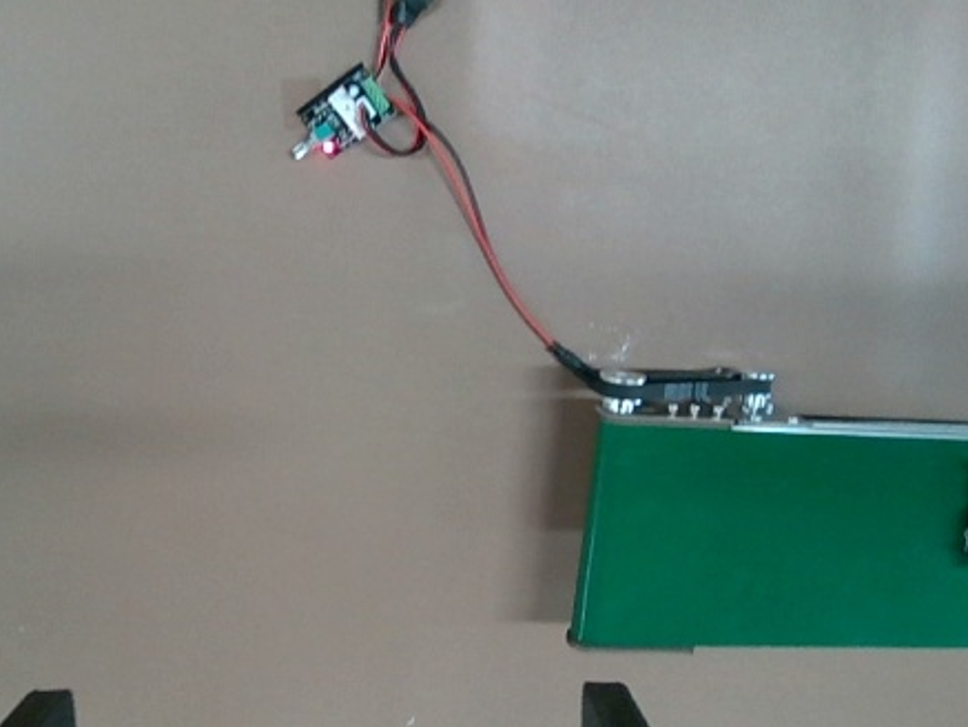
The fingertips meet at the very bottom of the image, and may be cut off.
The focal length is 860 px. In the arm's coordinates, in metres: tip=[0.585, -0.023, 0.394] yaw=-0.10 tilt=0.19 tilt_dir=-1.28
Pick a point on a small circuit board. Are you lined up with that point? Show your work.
Small circuit board: at (342, 116)
Spot straight below the gripper: (325, 317)
Offset right in the picture ≈ 0.015 m
Offset up in the picture ≈ 0.123 m
Picture right, in the arm's axes = (cos(yaw), sin(yaw)) = (cos(-0.10), sin(-0.10)) = (0.995, -0.100)
Picture up, in the arm's axes = (-sin(yaw), cos(yaw)) = (0.100, 0.995)
Move = offset right × picture right + offset up × picture up = 0.015 × (0.995, -0.100) + 0.123 × (0.100, 0.995) = (0.027, 0.121) m
Goal = tip + move = (0.585, -0.023) + (0.027, 0.121) = (0.612, 0.098) m
Distance to move = √(0.027² + 0.121²) = 0.124 m
Lined up (within 0.02 m)? 0.124 ≥ 0.02, so no
